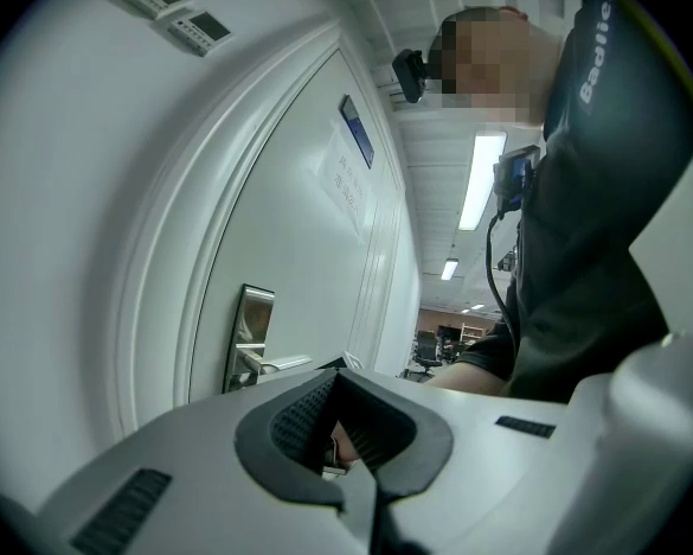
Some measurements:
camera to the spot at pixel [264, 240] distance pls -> About 0.31 meters
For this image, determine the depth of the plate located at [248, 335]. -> About 0.28 meters
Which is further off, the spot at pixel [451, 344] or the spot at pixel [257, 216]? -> The spot at pixel [451, 344]
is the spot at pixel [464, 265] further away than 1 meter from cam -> Yes
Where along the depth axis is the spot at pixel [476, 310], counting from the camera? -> About 4.00 meters
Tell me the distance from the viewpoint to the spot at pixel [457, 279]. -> About 3.37 meters
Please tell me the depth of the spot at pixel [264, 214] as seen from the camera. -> About 0.30 meters
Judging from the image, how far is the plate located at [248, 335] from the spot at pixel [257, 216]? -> About 0.21 meters
